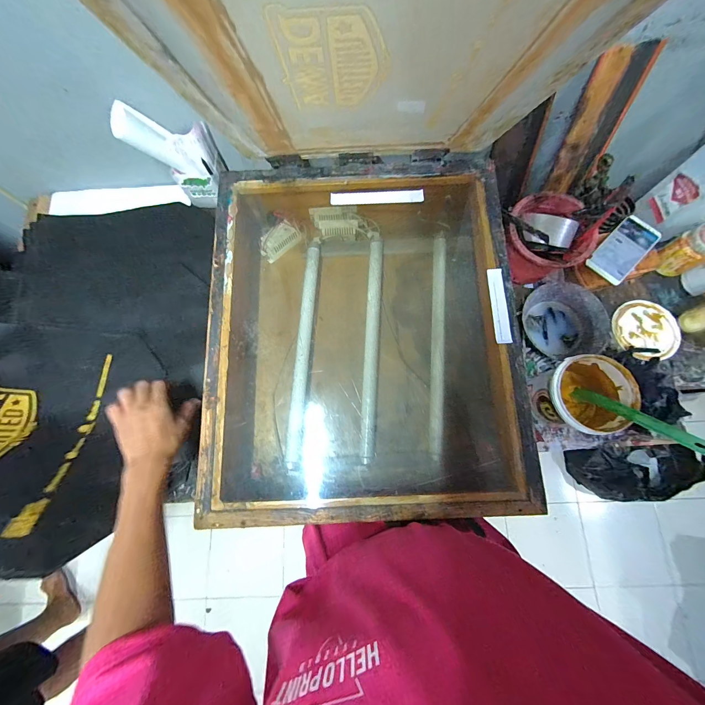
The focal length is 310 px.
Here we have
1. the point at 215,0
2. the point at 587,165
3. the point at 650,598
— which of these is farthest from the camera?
the point at 650,598

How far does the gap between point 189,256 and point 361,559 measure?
2.108 feet

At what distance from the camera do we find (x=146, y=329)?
1.996 ft

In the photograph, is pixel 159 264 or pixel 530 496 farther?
pixel 159 264

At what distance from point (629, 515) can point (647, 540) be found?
0.089 metres

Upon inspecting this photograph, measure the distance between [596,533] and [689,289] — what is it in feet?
3.377

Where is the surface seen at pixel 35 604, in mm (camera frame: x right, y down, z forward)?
(-1320, 1047, 1298)

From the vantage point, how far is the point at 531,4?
227 millimetres

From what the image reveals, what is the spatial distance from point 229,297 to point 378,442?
0.372m

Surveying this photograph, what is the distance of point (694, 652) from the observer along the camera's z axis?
1041mm

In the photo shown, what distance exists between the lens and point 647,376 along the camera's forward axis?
0.595m

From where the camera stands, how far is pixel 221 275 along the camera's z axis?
0.531m

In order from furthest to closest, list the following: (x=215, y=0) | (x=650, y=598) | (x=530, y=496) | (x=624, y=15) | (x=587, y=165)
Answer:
(x=650, y=598) > (x=587, y=165) > (x=530, y=496) > (x=624, y=15) > (x=215, y=0)

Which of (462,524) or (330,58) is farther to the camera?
(462,524)

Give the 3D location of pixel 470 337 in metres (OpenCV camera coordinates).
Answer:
(0.233, -0.030, 0.618)

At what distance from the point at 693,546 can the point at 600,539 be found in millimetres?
294

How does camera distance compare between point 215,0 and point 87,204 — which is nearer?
point 215,0

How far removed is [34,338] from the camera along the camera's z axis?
22.51 inches

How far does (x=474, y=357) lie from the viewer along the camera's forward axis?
23.59 inches

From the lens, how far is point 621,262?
62.1cm

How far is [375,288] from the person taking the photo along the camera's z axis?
615mm

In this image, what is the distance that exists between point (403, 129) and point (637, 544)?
1.646 meters

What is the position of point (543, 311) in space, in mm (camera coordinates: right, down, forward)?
(387, -82, 632)
